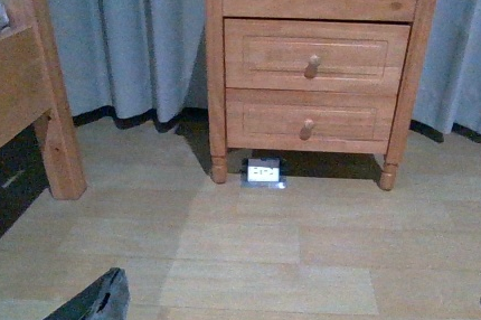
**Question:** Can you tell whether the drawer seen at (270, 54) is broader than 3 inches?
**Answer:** Yes.

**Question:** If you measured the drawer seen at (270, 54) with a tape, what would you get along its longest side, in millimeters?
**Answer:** About 364 millimeters.

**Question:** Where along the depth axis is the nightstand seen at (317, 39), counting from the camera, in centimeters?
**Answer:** About 89.1 centimeters.

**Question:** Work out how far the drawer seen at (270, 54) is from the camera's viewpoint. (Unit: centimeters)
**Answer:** About 91.0 centimeters.

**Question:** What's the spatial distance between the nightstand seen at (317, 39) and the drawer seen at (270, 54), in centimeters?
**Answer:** About 9.8 centimeters.

